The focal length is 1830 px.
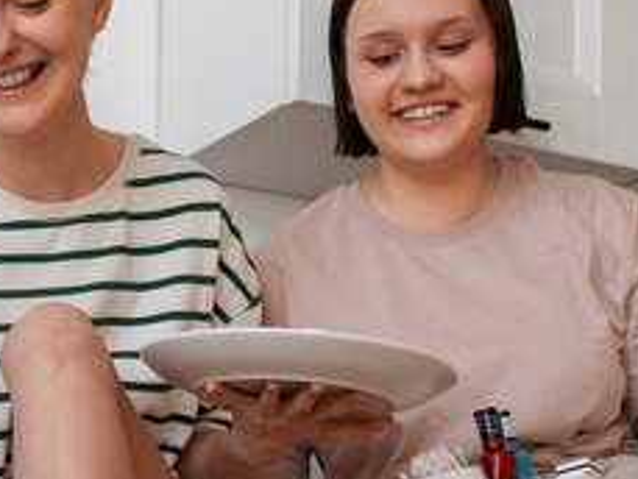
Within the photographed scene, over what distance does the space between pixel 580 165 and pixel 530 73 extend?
0.45 ft

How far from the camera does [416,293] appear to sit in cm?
182

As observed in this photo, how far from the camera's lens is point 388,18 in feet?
5.95

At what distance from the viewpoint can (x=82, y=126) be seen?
1664 millimetres

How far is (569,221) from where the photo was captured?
6.13ft

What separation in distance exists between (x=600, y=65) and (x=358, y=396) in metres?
0.78

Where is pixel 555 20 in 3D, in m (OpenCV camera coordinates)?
(0.26, -0.24, 2.11)

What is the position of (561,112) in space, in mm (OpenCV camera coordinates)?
(265, -139, 2074)

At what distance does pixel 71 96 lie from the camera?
1.61 meters

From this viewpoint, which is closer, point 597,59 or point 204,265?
point 204,265

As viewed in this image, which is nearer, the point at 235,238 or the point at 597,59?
the point at 235,238

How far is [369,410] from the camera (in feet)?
4.88

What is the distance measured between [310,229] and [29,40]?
1.37ft

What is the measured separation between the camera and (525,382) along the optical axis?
1.77 meters

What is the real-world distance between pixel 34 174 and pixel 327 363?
0.40 m

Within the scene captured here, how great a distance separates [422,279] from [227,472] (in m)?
0.31

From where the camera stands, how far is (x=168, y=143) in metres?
2.15

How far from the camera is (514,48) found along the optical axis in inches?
73.6

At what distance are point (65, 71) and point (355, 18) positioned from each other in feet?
1.18

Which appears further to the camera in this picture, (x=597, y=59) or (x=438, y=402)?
(x=597, y=59)

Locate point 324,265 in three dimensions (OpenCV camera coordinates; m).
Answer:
(0.01, 0.03, 1.83)
